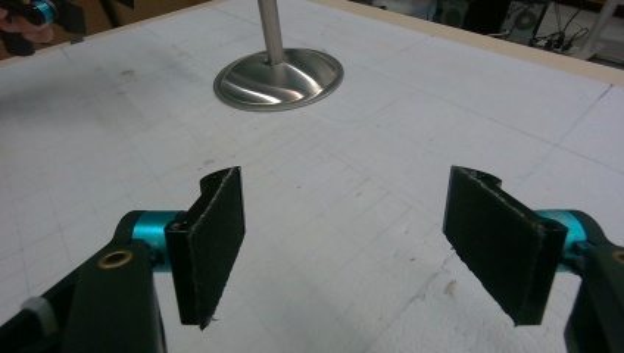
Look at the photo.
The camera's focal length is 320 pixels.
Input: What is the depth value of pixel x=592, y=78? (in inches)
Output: 12.4 in
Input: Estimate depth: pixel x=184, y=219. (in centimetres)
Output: 7.3 cm
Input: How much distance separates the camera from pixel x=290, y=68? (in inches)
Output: 14.2 in
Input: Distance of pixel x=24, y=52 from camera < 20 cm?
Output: No
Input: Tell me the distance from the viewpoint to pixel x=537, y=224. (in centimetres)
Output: 6.7 cm
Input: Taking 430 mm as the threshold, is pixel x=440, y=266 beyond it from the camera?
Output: No
